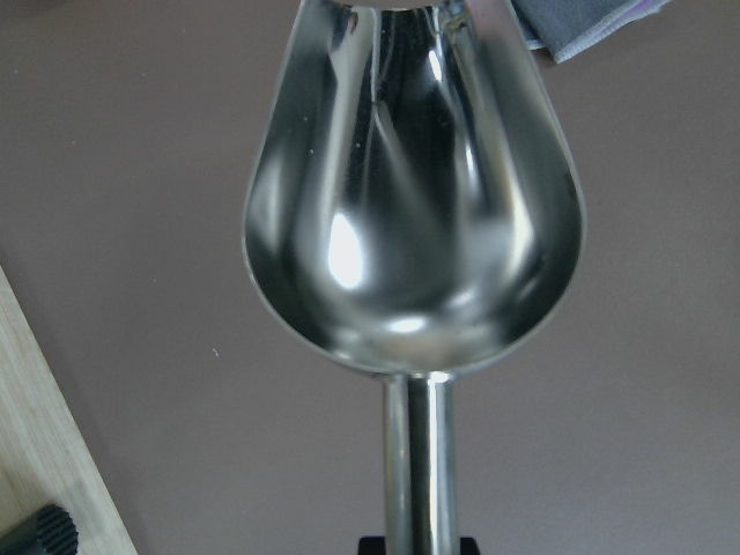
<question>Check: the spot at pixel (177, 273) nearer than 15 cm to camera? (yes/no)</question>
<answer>No.</answer>
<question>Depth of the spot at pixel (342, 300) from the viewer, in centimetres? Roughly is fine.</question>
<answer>13</answer>
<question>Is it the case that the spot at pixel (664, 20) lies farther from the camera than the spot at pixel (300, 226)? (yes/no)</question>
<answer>Yes.</answer>
